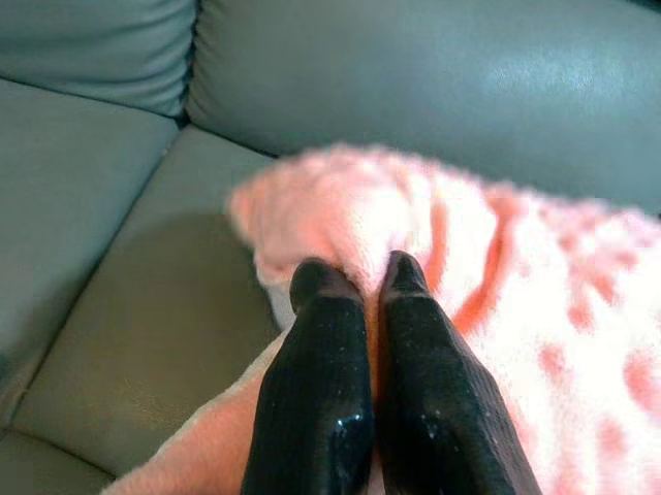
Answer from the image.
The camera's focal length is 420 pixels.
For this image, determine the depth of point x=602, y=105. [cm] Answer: From the lens, point x=602, y=105 is about 38.2 cm away.
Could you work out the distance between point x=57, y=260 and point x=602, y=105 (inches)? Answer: Going straight from point x=57, y=260 to point x=602, y=105 covers 18.0 in.
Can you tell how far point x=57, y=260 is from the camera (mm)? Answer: Looking through the camera, point x=57, y=260 is about 263 mm away.
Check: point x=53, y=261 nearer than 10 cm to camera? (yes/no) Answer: No.
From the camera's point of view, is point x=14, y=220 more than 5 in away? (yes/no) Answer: Yes.
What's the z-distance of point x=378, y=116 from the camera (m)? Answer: Point x=378, y=116 has a depth from the camera of 0.373 m.
